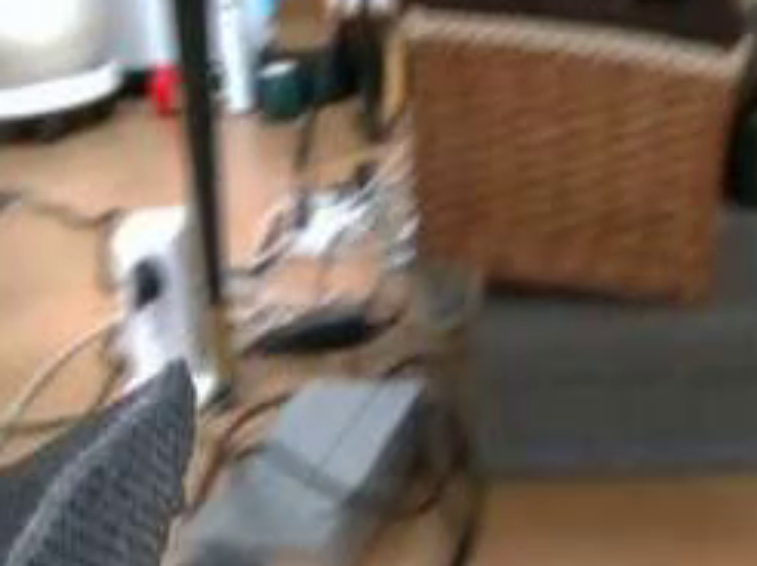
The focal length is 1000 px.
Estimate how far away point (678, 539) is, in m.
0.872
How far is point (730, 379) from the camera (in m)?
0.928
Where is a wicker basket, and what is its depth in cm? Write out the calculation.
Pixel: (570, 139)
Edge pixels: (416, 137), (721, 177)
Size in the image = √((721 - 416)² + (177 - 137)²) = 308 px
True size ≈ 29.0 cm
Distance from the camera = focal length · true size / size in the image = 1000 · 29.0 / 308 = 94.2 cm
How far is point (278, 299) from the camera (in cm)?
138.0
